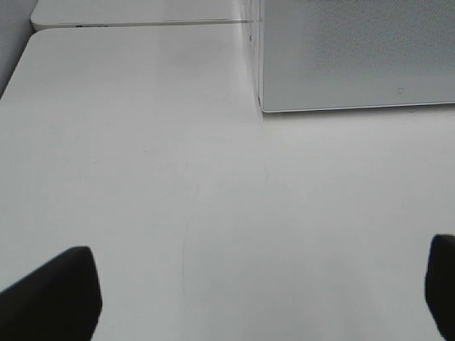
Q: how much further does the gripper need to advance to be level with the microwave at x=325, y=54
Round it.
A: 0.40 metres
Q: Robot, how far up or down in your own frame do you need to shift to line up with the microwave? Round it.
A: 0.04 metres up
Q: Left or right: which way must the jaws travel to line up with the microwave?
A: right
